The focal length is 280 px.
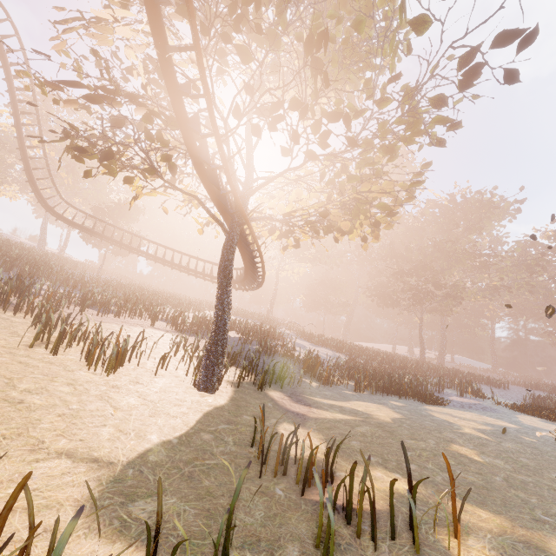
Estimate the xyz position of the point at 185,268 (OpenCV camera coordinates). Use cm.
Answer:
(-944, -93, 2838)

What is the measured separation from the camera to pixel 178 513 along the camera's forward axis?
396 cm

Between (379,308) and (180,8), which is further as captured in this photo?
(379,308)

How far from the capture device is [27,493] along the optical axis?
2467 millimetres

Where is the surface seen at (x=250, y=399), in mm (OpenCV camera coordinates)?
(-977, 4329, 9930)

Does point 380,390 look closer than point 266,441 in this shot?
No

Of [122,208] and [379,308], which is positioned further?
[379,308]

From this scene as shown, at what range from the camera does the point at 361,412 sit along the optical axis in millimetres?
11328

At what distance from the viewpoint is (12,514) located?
3.41 metres

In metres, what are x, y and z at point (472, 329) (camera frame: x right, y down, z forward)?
(51.12, 13.61, 73.19)

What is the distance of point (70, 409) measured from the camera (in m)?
6.20

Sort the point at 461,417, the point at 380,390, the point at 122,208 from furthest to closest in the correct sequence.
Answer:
the point at 122,208 > the point at 380,390 > the point at 461,417

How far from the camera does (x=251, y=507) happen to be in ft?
14.3

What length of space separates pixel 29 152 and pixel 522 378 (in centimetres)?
10172

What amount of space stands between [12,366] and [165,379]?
13.2 feet

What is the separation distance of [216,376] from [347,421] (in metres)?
4.82

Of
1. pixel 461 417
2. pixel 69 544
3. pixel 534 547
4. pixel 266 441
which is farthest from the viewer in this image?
pixel 461 417

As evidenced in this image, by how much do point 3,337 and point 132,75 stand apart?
10.3 metres

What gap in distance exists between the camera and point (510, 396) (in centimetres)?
3045

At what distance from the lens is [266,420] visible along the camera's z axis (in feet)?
27.4

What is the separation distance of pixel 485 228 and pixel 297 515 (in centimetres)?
6348

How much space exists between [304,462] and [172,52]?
10.2 m

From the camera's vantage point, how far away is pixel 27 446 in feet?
15.5
